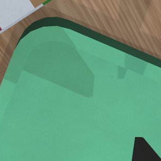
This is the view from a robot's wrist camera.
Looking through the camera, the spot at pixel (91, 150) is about 0.17 metres away.
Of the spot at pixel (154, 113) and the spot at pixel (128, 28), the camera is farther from the spot at pixel (154, 113).
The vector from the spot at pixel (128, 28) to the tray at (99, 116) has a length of 0.05 metres.
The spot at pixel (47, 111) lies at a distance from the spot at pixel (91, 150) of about 0.04 metres.
